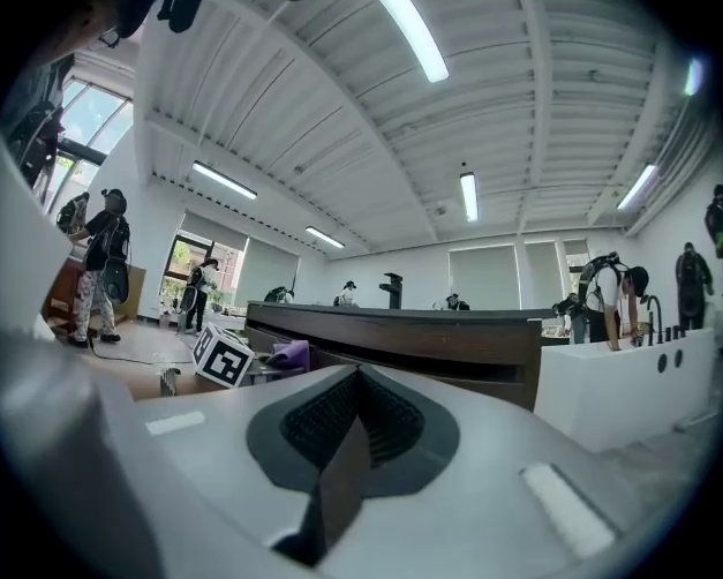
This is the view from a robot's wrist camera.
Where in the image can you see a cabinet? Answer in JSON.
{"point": [452, 345]}
